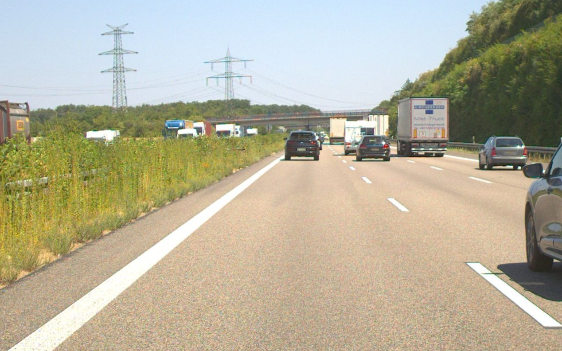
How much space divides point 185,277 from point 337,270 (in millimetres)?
1863

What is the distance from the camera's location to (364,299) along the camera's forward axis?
14008 millimetres

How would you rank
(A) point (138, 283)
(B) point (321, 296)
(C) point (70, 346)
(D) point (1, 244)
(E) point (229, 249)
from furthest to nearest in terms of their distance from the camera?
(E) point (229, 249) → (D) point (1, 244) → (A) point (138, 283) → (B) point (321, 296) → (C) point (70, 346)

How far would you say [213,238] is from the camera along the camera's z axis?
71.3 ft

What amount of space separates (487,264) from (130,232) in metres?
7.09

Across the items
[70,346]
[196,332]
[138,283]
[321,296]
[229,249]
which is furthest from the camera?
[229,249]

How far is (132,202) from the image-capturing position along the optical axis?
28547 mm

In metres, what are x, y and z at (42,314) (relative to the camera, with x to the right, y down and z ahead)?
(-1.99, 1.15, 12.77)

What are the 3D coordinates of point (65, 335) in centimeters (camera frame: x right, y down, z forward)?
(-161, 119, 1142)

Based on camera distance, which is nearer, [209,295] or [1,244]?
[209,295]

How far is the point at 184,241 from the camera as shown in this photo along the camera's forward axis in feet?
68.3

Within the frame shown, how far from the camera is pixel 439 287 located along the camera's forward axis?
15056 mm

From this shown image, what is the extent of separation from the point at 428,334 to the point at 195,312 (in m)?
2.18

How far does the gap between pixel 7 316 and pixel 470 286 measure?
4.91 meters

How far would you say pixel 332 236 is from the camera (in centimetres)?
2217

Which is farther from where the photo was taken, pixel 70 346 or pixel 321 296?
pixel 321 296

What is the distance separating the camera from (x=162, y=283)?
1529 centimetres

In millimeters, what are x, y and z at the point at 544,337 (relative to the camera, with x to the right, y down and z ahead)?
(1971, 1203, 11349)

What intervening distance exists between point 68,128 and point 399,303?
12766mm

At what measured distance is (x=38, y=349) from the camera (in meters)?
10.7

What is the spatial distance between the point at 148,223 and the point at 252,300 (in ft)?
39.2

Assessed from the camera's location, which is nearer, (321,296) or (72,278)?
(321,296)

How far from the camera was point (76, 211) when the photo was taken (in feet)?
68.9
